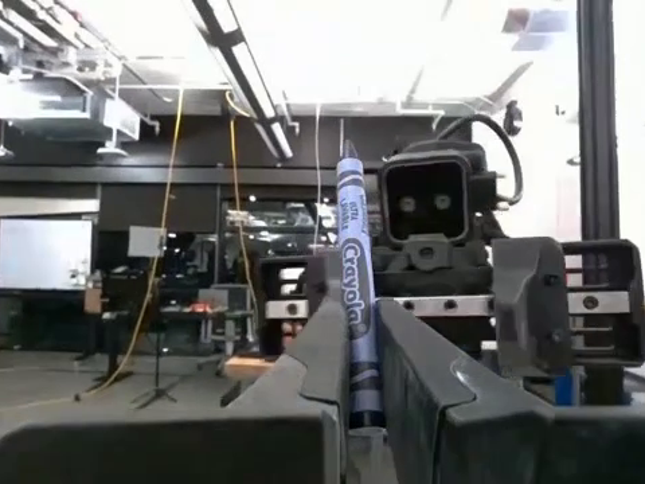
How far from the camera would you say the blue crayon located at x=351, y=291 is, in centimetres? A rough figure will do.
Approximately 11 centimetres.

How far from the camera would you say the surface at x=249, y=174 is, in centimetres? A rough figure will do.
Approximately 496 centimetres.

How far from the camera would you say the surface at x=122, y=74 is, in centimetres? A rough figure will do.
Approximately 437 centimetres.

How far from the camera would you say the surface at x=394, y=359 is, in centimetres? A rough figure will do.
Approximately 8 centimetres.

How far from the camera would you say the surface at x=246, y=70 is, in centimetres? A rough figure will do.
Approximately 293 centimetres.

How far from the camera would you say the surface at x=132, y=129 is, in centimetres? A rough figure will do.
Approximately 492 centimetres.

